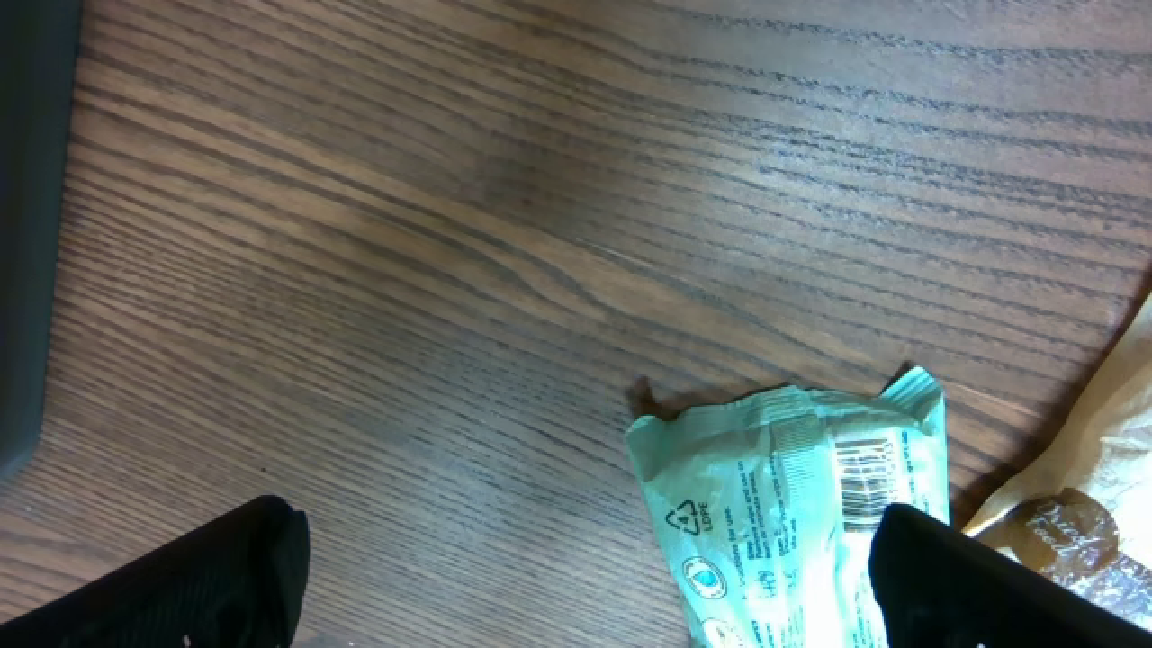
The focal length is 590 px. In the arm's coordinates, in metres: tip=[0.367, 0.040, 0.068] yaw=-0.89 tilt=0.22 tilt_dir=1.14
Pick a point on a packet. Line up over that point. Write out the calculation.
Packet: pixel (774, 474)
Where the gripper would land: (601, 375)
Error right in the image ≈ 0.046 m
Error up in the image ≈ -0.018 m
Image right, in the arm's axes = (cos(yaw), sin(yaw)) = (cos(-0.89), sin(-0.89)) = (0.629, -0.777)
Image up, in the arm's axes = (-sin(yaw), cos(yaw)) = (0.777, 0.629)
Move = error right × image right + error up × image up = 0.046 × (0.629, -0.777) + (-0.018) × (0.777, 0.629) = (0.015, -0.047) m
Goal = tip + move = (0.367, 0.040) + (0.015, -0.047) = (0.382, -0.007) m
Distance to move = √(0.015² + (-0.047)²) = 0.049 m
Lined up to begin with (within 0.02 m)? 0.049 ≥ 0.02, so no
